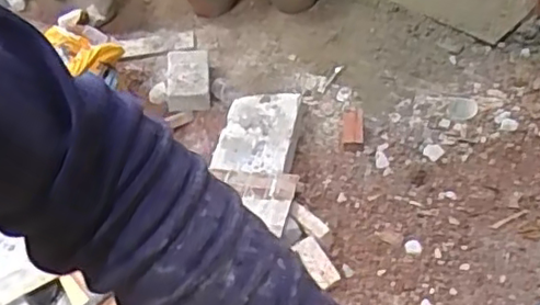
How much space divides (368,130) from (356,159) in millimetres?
108

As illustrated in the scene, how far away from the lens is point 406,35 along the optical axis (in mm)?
1979

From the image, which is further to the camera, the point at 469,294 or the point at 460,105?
the point at 460,105

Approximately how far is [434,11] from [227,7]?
680 mm

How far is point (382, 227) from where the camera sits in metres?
1.585

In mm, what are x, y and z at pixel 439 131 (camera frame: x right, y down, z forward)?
(454, -57, 1727)

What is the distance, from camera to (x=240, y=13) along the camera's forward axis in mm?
2213

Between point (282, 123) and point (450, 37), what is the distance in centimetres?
58.3

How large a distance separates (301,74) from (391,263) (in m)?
0.672

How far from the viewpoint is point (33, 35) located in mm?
313

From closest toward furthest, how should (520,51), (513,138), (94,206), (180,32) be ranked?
(94,206) < (513,138) < (520,51) < (180,32)

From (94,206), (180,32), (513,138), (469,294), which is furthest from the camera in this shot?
(180,32)

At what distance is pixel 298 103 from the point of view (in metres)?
1.785

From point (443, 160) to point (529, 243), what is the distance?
31.5 cm

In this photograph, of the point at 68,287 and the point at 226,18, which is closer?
the point at 68,287

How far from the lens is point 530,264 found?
143.4cm

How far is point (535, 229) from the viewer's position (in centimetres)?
148.8

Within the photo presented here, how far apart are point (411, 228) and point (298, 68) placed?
0.630 m

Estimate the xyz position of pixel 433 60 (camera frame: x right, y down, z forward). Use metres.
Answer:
(0.474, -0.266, 1.872)

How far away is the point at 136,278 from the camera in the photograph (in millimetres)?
352

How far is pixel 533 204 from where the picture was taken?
1.537 meters

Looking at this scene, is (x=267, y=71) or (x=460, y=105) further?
(x=267, y=71)

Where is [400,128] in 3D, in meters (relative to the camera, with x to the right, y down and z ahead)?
(0.351, -0.063, 1.749)
